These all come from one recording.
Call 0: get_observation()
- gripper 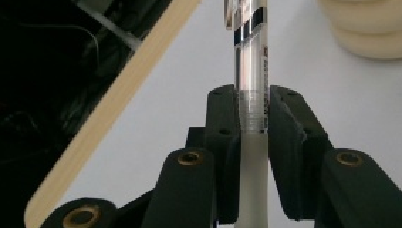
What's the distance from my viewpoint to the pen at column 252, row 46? 0.090 metres
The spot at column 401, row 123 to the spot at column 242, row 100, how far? 0.167 metres
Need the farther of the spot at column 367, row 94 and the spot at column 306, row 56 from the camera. the spot at column 306, row 56
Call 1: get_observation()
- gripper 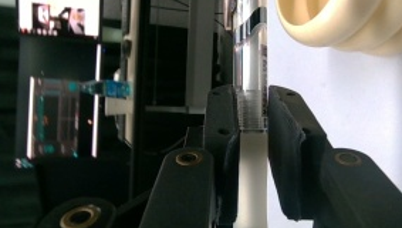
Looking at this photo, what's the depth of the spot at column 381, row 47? 0.224 metres
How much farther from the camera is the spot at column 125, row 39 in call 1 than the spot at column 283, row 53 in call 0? 0.943 metres
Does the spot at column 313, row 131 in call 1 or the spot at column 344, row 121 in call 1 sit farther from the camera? the spot at column 344, row 121 in call 1
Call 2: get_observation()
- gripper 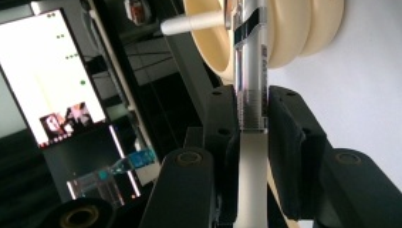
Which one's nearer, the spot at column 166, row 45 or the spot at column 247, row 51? the spot at column 247, row 51
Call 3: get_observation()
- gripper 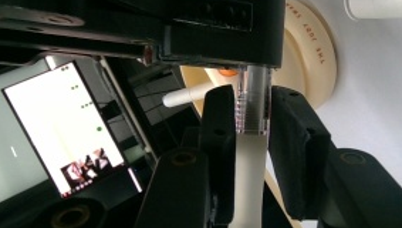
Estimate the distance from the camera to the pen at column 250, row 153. 0.089 metres
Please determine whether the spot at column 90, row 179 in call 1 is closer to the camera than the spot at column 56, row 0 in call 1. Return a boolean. false
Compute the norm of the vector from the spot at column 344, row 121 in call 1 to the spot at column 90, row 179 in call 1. 1.407 metres
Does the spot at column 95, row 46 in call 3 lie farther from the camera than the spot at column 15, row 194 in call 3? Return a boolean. false
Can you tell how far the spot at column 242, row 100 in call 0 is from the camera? 0.091 metres
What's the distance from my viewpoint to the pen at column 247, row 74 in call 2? 0.091 metres
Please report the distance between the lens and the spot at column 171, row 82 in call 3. 1.822 metres
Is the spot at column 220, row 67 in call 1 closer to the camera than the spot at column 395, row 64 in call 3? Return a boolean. false
